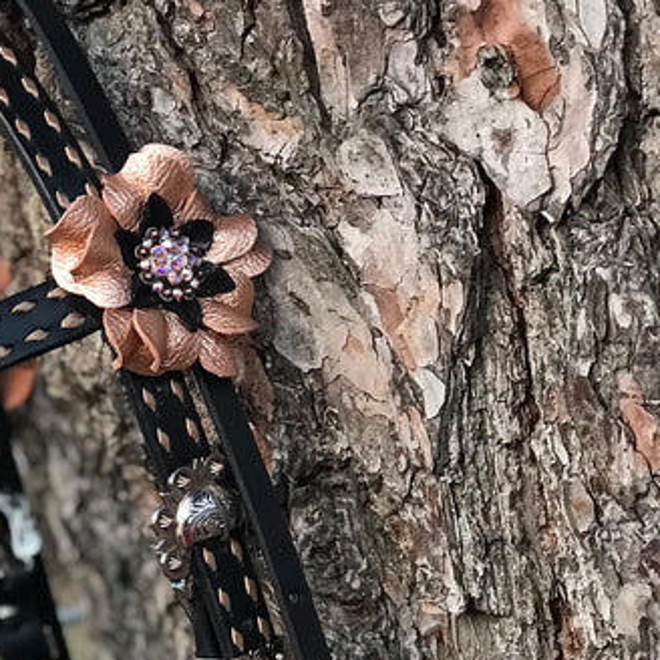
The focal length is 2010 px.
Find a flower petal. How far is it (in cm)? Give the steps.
Pixel: (89, 254)
Edge pixels: (71, 204), (107, 304)
Size in pixels = √((107 - 71)² + (304 - 204)²) = 106 px
Actual size ≈ 3.9 cm
Depth = focal length · actual size / size in pixels = 2010 · 3.9 / 106 = 74.0 cm
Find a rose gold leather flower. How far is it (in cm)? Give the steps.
Pixel: (161, 266)
Edge pixels: (103, 178), (236, 375)
Size in pixels = √((236 - 103)² + (375 - 178)²) = 238 px
Actual size ≈ 8.8 cm
Depth = focal length · actual size / size in pixels = 2010 · 8.8 / 238 = 74.3 cm
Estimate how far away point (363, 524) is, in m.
0.789
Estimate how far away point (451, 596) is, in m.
0.775
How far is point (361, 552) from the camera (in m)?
0.792
